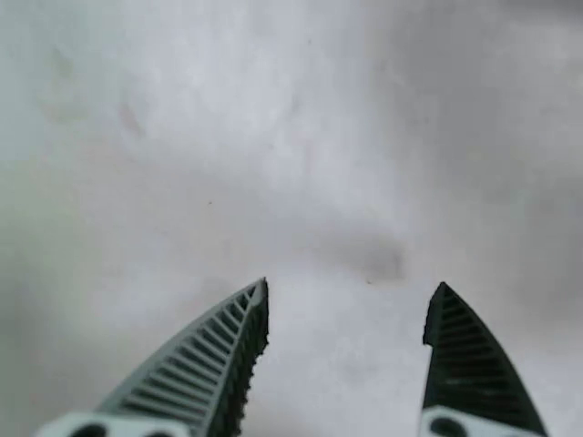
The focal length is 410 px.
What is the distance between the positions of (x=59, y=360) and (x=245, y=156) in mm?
101

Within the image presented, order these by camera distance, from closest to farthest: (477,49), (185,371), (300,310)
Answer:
1. (185,371)
2. (477,49)
3. (300,310)

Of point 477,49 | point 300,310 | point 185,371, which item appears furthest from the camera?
point 300,310

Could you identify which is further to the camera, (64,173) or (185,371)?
(64,173)

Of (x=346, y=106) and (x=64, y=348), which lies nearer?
(x=346, y=106)

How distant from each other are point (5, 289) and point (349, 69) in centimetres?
13.8

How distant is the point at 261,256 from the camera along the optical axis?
13.4 centimetres

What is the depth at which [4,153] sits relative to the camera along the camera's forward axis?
13.4 cm

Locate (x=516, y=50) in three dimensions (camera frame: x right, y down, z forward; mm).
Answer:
(63, -47, 115)

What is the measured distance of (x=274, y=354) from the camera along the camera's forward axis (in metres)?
0.141

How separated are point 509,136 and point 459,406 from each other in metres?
0.078

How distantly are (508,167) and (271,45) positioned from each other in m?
0.079

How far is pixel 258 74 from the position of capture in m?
0.122

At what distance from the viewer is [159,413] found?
0.257 feet

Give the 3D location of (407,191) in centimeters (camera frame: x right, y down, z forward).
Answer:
(3.5, -0.8, 12.6)

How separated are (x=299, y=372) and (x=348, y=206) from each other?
0.060m

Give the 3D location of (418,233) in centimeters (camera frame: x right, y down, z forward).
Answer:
(4.0, 0.5, 12.8)

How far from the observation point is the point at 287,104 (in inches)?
4.85

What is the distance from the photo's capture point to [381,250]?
130mm

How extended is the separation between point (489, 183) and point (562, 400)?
3.09 inches

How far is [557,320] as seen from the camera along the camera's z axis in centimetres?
13.1

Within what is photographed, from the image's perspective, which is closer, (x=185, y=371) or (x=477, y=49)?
(x=185, y=371)

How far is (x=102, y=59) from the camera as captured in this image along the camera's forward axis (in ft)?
0.410
